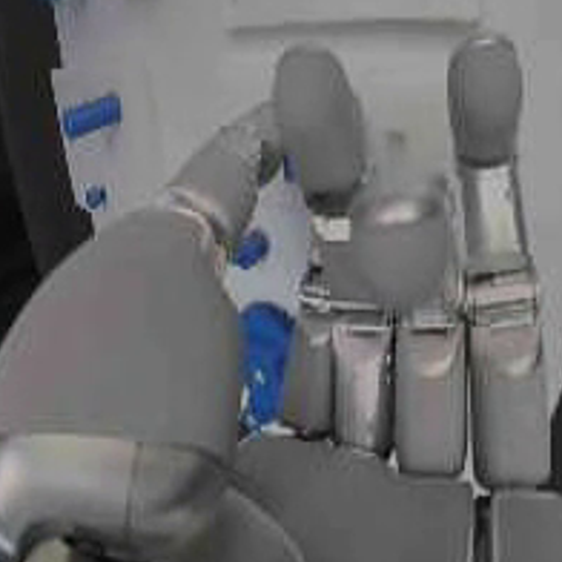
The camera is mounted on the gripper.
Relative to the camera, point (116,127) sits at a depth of 22.5 cm.
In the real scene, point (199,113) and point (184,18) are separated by 3.9 cm, point to point.
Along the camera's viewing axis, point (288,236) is 18.8 cm out.
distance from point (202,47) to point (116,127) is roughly 9.0 cm
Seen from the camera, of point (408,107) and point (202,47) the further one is point (202,47).
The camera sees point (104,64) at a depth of 21.8 cm.
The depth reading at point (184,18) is 16.6 cm.
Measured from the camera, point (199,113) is 18.3 cm away.
